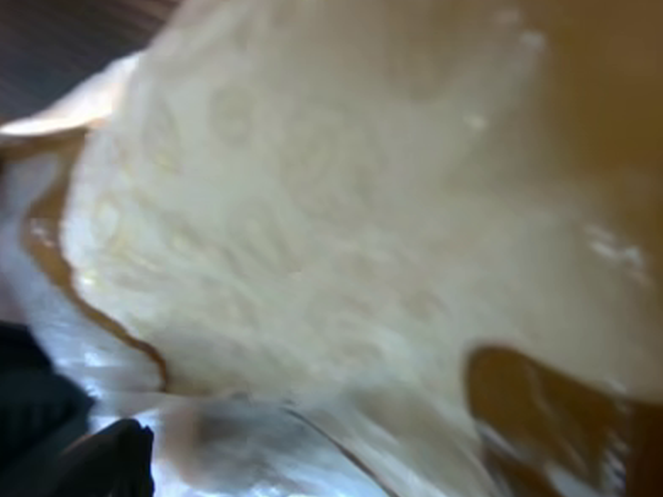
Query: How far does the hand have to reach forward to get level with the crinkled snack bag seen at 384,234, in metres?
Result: Approximately 0.017 metres.
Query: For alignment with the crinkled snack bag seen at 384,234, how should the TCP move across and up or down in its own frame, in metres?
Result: Left by 0.003 metres, up by 0.034 metres.
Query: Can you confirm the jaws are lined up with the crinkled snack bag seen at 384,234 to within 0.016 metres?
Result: No.
